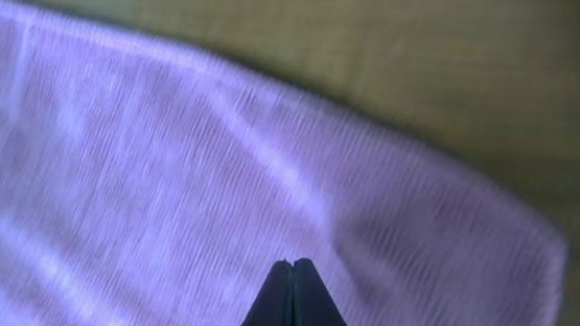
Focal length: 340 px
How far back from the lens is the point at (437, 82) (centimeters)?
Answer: 11.8cm.
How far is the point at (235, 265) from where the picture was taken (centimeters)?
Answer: 13.2cm.
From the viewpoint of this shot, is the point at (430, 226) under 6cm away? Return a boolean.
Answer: False
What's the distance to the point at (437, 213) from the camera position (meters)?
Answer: 0.113m.
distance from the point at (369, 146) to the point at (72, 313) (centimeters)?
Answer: 15.1cm.
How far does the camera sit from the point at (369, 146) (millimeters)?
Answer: 122mm.
